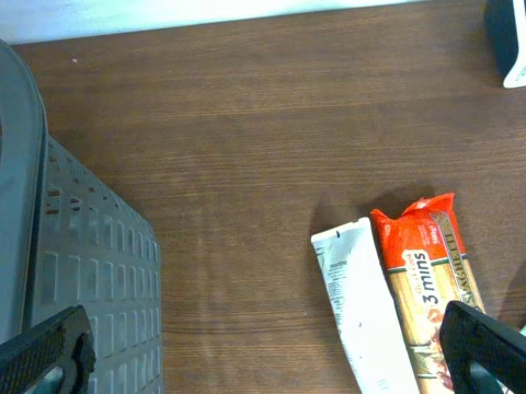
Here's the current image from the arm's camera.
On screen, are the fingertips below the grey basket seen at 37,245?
Yes.
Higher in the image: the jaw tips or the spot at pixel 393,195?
The spot at pixel 393,195.
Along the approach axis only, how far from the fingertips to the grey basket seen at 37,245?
Approximately 5.3 cm.
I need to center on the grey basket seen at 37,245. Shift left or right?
Left.
